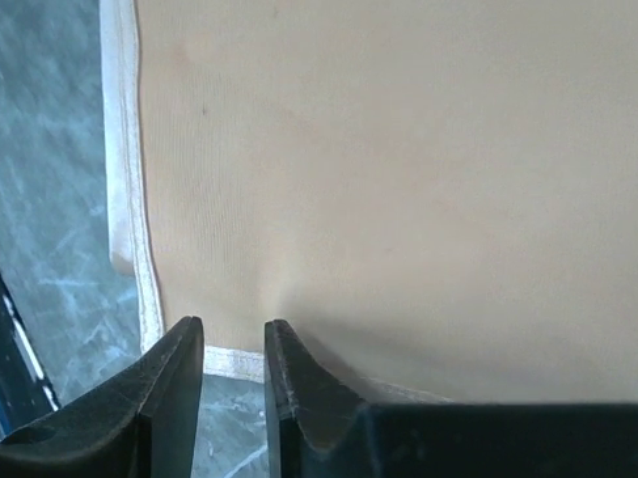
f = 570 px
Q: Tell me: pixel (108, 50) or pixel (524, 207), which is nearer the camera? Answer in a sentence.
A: Comparing pixel (108, 50) and pixel (524, 207), the smaller distance from the camera belongs to pixel (524, 207).
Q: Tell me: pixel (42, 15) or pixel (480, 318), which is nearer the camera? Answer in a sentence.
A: Comparing pixel (42, 15) and pixel (480, 318), the smaller distance from the camera belongs to pixel (480, 318).
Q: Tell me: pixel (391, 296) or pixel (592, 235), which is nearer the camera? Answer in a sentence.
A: Comparing pixel (391, 296) and pixel (592, 235), the smaller distance from the camera belongs to pixel (592, 235).
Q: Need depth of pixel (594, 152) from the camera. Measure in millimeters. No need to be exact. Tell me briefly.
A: The camera's distance to pixel (594, 152) comes out to 118 mm.
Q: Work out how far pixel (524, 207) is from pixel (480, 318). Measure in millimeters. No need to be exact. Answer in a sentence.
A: In the real scene, pixel (524, 207) and pixel (480, 318) are separated by 27 mm, point to point.
